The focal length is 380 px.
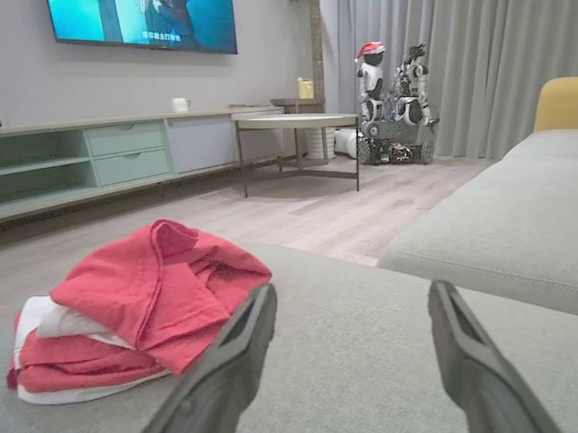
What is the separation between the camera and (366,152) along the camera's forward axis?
11.283 ft

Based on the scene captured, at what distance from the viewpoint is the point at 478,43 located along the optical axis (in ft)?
10.833

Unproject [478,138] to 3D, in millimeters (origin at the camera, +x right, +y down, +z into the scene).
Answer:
(1769, -742, 3447)

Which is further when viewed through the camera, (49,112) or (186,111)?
(186,111)

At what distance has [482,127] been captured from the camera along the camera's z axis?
3.410 meters

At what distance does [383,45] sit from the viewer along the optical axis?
12.005 feet

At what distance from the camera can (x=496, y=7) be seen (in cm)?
316.4

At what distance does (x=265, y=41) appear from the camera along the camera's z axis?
324.7cm

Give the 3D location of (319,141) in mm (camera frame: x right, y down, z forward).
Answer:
(286, -668, 3518)

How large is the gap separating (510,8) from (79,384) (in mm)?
3907

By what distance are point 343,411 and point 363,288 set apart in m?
0.201

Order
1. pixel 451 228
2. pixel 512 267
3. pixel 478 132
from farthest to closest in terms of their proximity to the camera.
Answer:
pixel 478 132
pixel 451 228
pixel 512 267

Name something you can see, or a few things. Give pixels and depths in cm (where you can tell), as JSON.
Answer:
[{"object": "garment", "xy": [138, 306], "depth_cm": 31.2}, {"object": "metal side table", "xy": [301, 130]}]

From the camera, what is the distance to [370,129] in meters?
3.423

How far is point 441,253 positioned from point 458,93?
339.3cm

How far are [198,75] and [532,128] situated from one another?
273.8 centimetres

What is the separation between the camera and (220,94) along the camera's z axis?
2.981m

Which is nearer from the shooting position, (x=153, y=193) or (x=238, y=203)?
(x=238, y=203)
